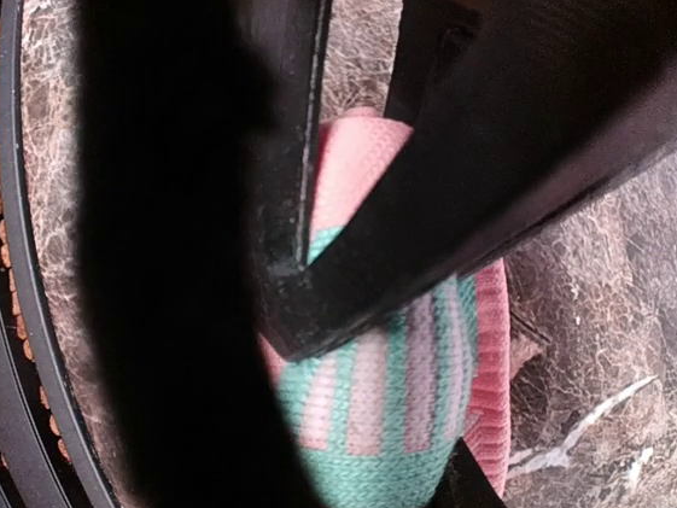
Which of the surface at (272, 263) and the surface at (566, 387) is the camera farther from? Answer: The surface at (566, 387)
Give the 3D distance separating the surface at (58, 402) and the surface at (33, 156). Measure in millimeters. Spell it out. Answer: Seventy-three millimetres
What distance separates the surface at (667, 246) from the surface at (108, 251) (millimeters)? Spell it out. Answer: One hundred eighty millimetres
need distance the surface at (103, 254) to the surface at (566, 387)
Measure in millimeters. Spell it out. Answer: One hundred forty millimetres
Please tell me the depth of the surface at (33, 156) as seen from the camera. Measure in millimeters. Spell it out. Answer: Ninety-eight millimetres
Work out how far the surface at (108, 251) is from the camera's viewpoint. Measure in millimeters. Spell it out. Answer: One hundred millimetres
